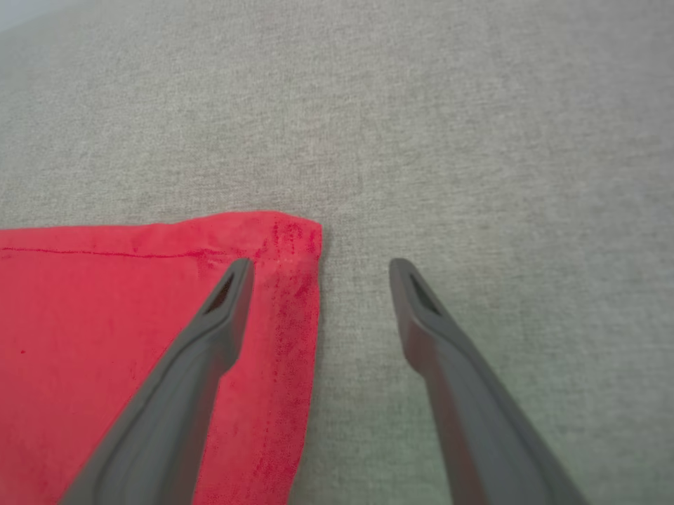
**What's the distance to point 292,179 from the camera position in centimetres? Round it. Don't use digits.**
Fifteen centimetres

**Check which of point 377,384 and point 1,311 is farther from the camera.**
Point 1,311

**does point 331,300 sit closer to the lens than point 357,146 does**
Yes

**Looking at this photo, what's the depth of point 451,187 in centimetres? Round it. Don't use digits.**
Fourteen centimetres

